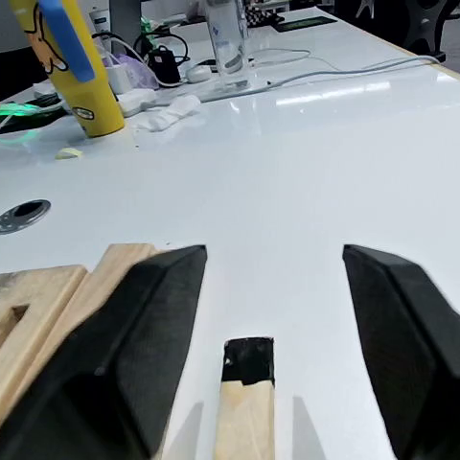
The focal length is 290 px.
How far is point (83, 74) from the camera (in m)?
0.414
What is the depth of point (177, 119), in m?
0.496
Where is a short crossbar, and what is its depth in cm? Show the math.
Location: (245, 407)
Opposite edges: (219, 398), (273, 398)
Apparent size = 273 - 219 = 54 px
True size: about 2.3 cm
Distance = focal length * true size / apparent size = 290 * 2.3 / 54 = 12.4 cm
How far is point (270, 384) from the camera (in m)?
0.130
